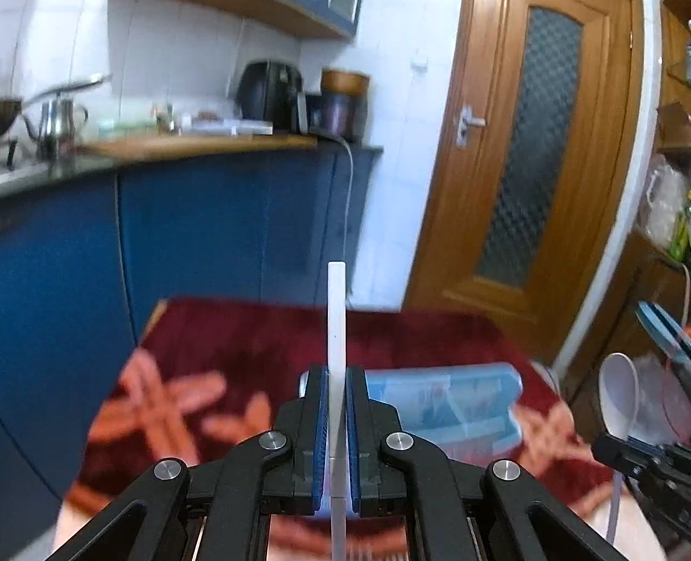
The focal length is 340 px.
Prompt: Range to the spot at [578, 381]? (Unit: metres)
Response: 1.180m

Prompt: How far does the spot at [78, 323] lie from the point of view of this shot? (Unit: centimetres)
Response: 50.0cm

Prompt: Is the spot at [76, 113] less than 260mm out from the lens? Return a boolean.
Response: False

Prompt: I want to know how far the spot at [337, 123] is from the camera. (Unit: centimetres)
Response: 131.7cm

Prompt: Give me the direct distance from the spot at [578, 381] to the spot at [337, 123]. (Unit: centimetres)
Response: 150.9cm

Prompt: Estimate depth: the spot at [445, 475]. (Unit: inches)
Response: 2.4in

